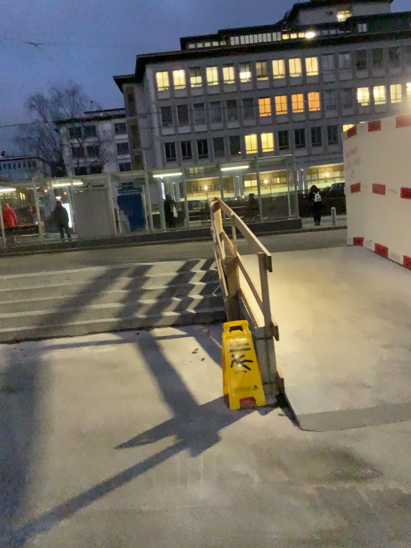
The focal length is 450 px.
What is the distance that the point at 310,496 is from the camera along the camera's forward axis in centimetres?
229

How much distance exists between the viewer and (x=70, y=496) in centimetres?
247

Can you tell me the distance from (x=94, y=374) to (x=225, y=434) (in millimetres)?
2004

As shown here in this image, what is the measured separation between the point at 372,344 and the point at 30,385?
10.7ft

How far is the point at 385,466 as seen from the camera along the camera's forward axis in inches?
98.0

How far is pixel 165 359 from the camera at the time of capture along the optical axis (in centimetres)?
493

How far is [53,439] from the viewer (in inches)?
124

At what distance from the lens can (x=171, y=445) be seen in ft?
9.66

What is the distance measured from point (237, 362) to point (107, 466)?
123 cm

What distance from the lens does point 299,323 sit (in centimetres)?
482

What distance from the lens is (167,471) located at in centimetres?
264

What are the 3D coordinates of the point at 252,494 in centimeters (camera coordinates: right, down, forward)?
(25, 118, 236)

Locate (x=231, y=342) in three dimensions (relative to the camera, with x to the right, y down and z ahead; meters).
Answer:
(0.21, 0.59, 3.56)

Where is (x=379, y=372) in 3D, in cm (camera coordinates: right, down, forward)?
(138, 83, 358)

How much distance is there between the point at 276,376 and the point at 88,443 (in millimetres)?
1423

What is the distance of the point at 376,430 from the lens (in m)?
2.85
